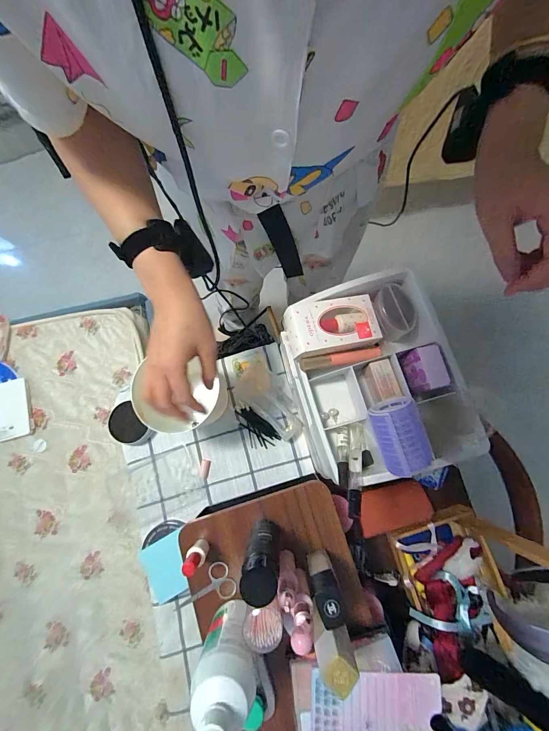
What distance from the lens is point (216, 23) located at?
17.4 cm

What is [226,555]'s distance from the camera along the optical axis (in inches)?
16.92

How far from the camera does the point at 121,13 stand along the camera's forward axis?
171mm

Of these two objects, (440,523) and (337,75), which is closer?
(337,75)

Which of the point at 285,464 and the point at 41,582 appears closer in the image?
the point at 285,464

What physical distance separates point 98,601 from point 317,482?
2.769ft

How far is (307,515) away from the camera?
0.442 m

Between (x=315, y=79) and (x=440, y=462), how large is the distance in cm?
34.8

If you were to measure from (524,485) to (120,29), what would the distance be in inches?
33.36

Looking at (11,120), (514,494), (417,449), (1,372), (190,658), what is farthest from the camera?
(11,120)

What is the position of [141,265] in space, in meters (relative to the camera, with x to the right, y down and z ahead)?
(-0.145, -0.109, 0.345)

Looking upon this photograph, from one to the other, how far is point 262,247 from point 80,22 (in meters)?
0.310

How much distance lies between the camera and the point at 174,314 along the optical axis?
34.8cm

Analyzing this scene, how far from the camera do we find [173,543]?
56.2 centimetres

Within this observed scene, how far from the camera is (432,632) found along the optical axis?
0.486 m

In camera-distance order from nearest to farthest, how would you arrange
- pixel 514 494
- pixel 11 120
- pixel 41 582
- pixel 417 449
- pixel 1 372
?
pixel 417 449
pixel 514 494
pixel 41 582
pixel 1 372
pixel 11 120

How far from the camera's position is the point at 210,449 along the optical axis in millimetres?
602

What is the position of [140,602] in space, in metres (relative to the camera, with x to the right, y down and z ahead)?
(-0.368, 0.649, 0.871)

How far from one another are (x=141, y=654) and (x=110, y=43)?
1.188 metres

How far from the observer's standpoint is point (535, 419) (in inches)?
66.75

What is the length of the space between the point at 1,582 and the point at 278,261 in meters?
1.141

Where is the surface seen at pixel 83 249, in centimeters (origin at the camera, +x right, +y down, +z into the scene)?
(-94.5, -57.6, 157.6)

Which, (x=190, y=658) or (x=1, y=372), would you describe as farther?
(x=1, y=372)
